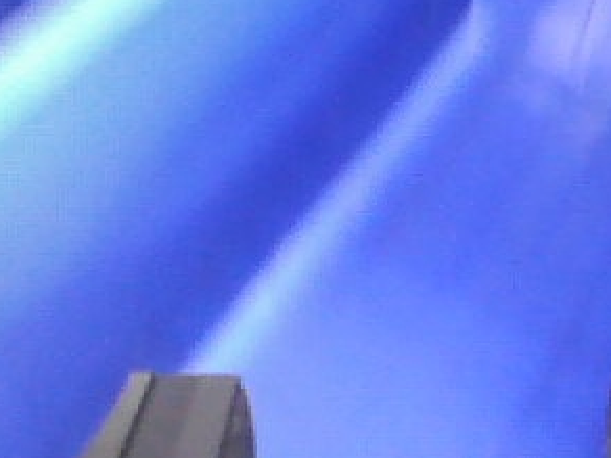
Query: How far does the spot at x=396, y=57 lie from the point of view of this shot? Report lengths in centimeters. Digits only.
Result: 53.5
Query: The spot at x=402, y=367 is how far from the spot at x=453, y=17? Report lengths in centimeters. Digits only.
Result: 19.7
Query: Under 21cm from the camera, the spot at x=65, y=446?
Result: nope
